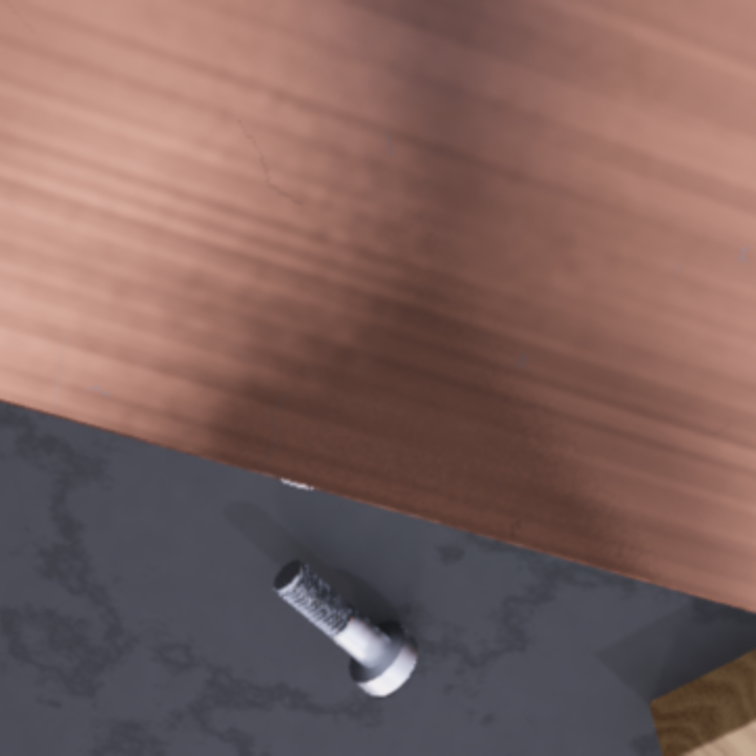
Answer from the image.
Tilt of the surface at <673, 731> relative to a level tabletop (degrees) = 90
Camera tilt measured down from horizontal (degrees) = 57
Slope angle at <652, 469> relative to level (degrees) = 0
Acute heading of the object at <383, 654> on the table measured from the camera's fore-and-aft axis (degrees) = 41
